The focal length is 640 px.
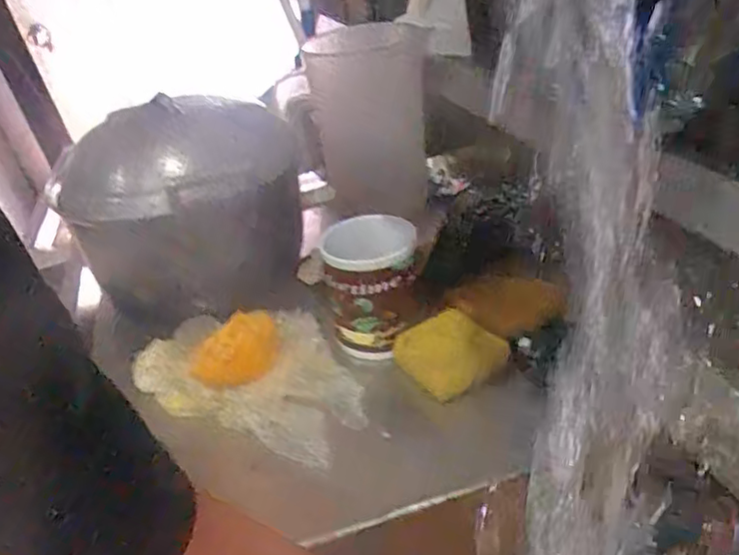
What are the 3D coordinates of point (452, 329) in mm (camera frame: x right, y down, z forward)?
(69, 43, 525)

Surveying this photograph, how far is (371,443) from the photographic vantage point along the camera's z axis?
47.5 centimetres

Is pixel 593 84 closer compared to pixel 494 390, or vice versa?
pixel 494 390

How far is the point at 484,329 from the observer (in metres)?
0.52

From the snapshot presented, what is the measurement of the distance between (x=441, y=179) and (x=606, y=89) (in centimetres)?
25.0

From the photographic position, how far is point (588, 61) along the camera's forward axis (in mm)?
533

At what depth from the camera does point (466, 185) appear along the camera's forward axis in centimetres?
78.1

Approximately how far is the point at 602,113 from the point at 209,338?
436 mm

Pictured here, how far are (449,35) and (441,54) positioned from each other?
1.03 inches

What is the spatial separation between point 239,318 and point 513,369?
23.2 centimetres

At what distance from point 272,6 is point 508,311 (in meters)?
1.78

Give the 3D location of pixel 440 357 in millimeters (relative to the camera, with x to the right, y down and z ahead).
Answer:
(59, 67, 527)

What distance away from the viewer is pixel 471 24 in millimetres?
779

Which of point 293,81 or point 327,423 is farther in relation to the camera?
point 293,81

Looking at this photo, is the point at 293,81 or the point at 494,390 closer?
the point at 494,390

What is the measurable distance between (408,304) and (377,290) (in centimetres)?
3.4

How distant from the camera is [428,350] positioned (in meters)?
0.53

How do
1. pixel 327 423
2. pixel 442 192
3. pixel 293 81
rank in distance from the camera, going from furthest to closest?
pixel 442 192 → pixel 293 81 → pixel 327 423

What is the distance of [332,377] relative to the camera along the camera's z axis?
1.695ft

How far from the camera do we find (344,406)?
49.3cm

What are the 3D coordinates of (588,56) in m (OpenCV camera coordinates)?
(0.180, -0.182, 0.523)

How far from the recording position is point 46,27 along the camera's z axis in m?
2.28

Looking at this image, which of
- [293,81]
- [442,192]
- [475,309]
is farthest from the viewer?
[442,192]
